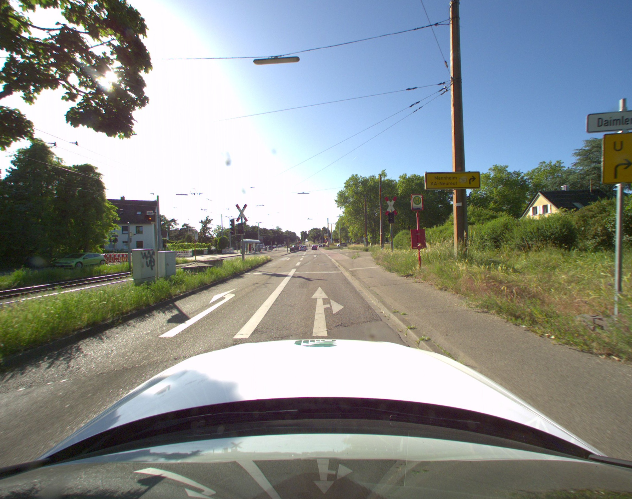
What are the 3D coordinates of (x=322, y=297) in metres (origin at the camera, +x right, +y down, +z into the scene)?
(0.19, 1.34, 7.18)

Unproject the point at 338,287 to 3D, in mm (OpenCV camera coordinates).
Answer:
(781, 1293, 8896)

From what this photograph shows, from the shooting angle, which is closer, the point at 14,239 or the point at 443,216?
the point at 14,239

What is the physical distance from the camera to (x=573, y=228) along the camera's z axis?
13066 millimetres

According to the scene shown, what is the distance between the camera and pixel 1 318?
149 inches

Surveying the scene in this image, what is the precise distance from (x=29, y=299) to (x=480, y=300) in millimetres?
8785

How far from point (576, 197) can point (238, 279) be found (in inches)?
1969

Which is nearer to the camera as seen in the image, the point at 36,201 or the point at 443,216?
the point at 36,201

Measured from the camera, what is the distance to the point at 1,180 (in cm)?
2148

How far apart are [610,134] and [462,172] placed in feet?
20.0

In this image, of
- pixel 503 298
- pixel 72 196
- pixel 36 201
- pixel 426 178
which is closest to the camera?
pixel 503 298

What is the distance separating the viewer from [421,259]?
9517 mm

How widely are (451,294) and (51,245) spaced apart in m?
33.5

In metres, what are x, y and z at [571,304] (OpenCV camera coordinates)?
(4.02, 0.86, 4.08)

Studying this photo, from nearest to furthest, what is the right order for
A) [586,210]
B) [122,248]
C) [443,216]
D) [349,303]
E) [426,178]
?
1. [349,303]
2. [426,178]
3. [586,210]
4. [122,248]
5. [443,216]

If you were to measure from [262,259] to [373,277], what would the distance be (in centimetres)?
1302

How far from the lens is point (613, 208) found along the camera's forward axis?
12.1 m

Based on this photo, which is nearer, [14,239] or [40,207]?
[14,239]

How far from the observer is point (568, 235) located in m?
10.9

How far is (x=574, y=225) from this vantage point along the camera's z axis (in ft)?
43.0

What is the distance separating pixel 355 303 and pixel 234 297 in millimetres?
3511

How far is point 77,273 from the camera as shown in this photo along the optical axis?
45.8ft

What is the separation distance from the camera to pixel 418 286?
7.43 metres
